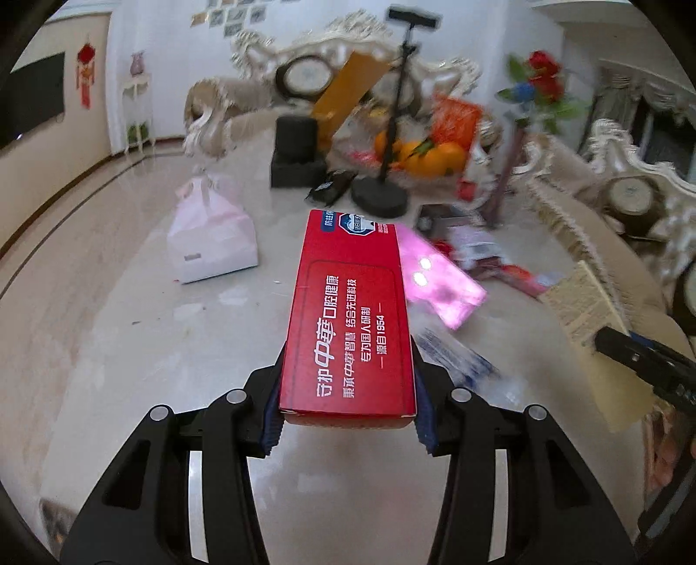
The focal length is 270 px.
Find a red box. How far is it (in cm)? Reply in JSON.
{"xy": [349, 361], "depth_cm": 8.7}
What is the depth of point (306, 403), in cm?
7.8
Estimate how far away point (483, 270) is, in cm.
29.9
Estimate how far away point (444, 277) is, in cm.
22.8
